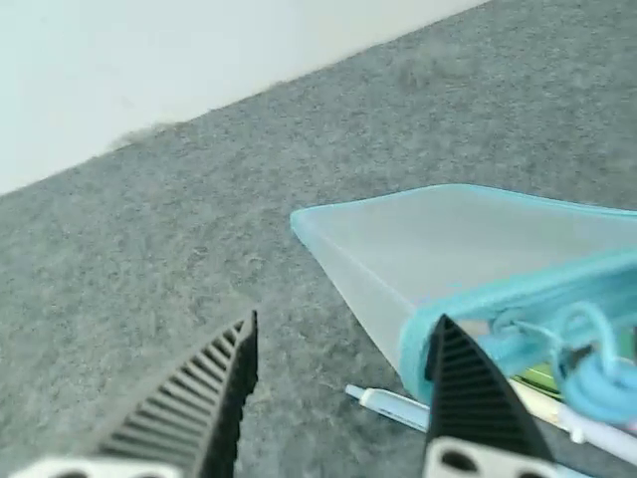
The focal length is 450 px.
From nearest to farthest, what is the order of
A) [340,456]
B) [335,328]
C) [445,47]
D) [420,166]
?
[340,456] < [335,328] < [420,166] < [445,47]

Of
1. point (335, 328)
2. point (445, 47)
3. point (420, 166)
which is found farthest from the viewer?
point (445, 47)

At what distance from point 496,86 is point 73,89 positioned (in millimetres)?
316

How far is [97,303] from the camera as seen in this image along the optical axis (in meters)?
0.29

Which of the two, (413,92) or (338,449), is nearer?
(338,449)

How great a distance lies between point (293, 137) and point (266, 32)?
0.12 m

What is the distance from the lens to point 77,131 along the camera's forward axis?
374 mm

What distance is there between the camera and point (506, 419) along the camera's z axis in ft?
0.26

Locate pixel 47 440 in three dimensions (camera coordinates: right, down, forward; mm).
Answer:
(-150, 110, 249)

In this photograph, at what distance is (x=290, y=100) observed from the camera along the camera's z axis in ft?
1.17

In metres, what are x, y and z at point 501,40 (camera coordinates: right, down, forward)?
(0.136, -0.150, 0.334)

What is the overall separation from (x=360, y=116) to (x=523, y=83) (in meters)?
0.11

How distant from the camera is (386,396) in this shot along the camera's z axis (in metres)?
0.22

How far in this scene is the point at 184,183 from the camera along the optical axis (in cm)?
33.6

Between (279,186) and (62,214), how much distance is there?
176mm

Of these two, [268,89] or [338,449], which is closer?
[338,449]

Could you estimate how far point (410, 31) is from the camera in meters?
0.37

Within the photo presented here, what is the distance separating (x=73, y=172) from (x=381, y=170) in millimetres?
258

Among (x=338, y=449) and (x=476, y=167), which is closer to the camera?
(x=338, y=449)

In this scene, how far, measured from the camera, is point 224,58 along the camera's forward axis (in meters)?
0.39

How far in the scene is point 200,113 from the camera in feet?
1.34

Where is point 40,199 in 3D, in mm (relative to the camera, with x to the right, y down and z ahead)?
(-225, -35, 366)

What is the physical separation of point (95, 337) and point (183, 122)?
18.9 centimetres
